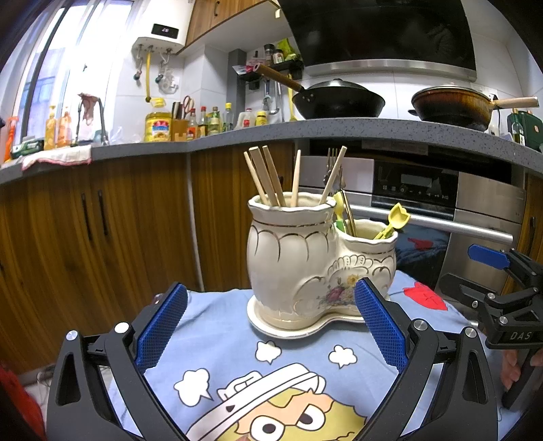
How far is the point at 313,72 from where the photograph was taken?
0.875 m

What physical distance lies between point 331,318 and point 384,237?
11.0cm

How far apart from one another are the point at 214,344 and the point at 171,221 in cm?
66.2

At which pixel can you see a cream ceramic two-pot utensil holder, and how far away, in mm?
[305, 271], 173 mm

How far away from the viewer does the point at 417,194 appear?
0.349 meters

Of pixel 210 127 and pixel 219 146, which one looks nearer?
pixel 219 146

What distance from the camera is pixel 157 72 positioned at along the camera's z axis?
92.5 centimetres

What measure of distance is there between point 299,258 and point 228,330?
0.424 ft

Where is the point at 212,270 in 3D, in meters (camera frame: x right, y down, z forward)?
(-0.245, 0.192, 0.833)

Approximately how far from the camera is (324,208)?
168mm

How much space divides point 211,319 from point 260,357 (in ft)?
0.262

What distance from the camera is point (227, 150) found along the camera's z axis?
2.049 feet

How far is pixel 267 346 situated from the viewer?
0.200 metres

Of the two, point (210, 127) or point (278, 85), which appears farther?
point (210, 127)

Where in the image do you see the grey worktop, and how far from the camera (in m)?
[238,136], 0.552 m

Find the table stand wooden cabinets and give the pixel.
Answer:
(102, 231)

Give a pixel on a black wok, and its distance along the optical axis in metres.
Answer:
(339, 98), 0.553 metres

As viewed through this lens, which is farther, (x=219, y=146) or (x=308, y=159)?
(x=219, y=146)

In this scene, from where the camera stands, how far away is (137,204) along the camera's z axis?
0.620 meters

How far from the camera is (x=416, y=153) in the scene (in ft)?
1.339

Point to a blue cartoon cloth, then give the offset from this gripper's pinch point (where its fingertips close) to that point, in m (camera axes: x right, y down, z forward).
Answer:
(272, 366), offset (0.000, 0.107, 0.043)

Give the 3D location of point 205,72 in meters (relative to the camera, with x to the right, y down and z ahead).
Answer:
(-0.411, -0.940, 0.999)

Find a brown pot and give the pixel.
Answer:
(451, 102)
